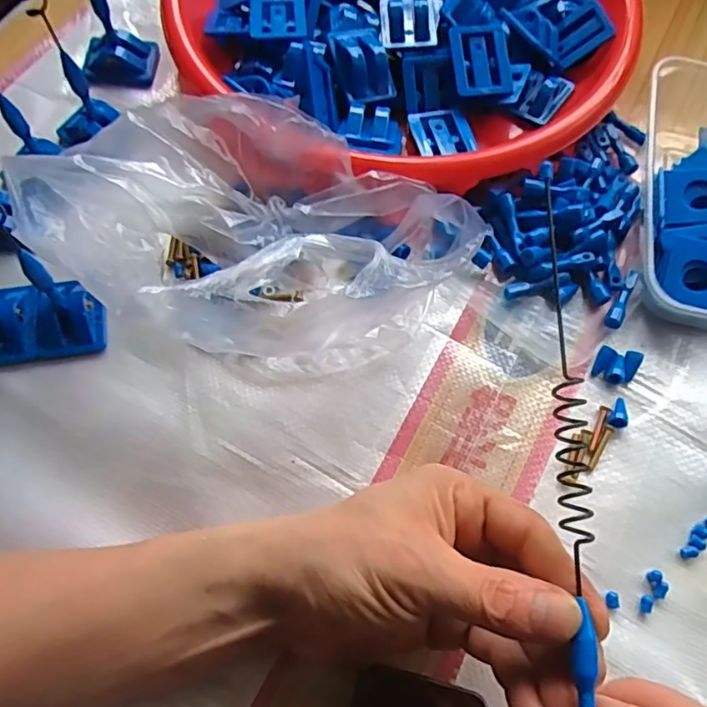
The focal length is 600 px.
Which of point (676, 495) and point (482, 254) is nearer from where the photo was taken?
point (676, 495)

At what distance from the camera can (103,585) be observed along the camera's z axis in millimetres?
232

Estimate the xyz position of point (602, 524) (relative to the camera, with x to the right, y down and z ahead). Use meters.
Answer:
(0.123, 0.085, 0.288)

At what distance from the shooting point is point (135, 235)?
33.8 cm

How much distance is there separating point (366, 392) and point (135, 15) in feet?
1.074

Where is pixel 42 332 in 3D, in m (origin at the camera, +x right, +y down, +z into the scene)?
(-0.163, -0.010, 0.322)

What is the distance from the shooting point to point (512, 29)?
39.6 cm

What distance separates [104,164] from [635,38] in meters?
0.331

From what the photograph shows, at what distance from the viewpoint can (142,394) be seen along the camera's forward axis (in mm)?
313

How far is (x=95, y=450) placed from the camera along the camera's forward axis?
304 mm

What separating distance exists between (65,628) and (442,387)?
0.201 metres

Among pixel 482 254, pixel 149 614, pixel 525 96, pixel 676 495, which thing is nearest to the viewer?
pixel 149 614

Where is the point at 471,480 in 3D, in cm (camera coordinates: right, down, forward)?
(4.8, 5.2, 24.0)

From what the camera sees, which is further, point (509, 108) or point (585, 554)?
point (509, 108)

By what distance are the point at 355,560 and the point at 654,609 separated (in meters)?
0.161

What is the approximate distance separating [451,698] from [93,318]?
0.257 meters

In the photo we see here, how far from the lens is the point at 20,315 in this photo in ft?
1.058

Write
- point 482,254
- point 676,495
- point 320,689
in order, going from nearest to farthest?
point 320,689 < point 676,495 < point 482,254

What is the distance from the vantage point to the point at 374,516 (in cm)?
21.7

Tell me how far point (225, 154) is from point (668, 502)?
11.33 inches

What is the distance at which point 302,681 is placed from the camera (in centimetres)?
26.0

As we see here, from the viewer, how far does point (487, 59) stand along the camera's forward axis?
0.377 metres

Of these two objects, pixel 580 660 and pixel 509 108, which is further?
pixel 509 108
